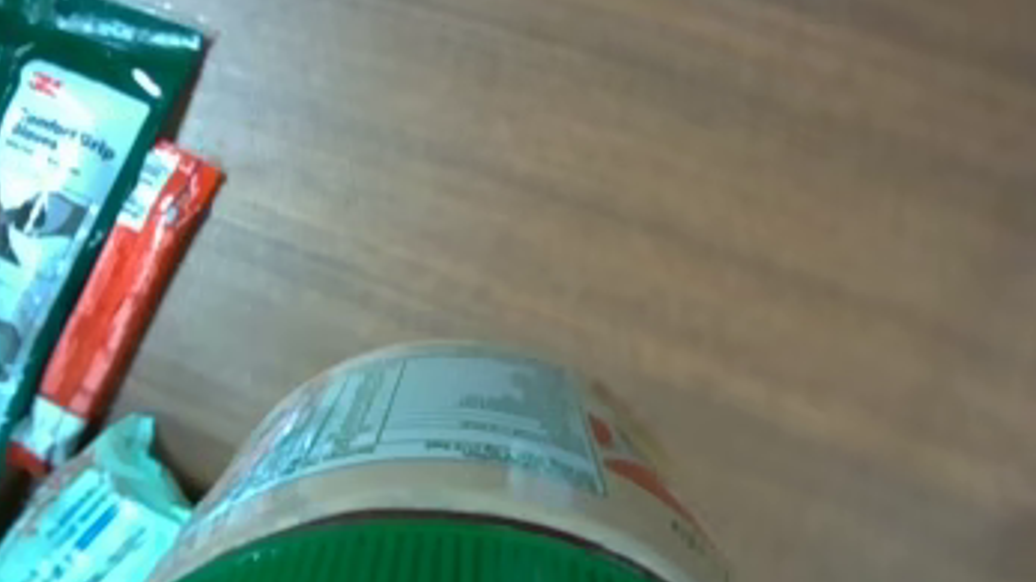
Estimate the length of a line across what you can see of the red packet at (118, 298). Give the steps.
Physical span ≈ 15.2 cm
Endpoints: (31, 473), (190, 155)
Span in the image = √((190 − 31)² + (473 − 155)²) = 356 px
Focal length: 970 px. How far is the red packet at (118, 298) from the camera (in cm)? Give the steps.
Depth = focal length × physical span / span in the image = 970 × 15.2 / 356 = 41.4 cm
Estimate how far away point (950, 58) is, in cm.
36.4
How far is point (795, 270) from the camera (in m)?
0.37
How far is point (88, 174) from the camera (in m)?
0.41
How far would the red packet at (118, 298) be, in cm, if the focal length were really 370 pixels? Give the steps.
Depth = focal length × physical span / span in the image = 370 × 15.2 / 356 = 15.8 cm
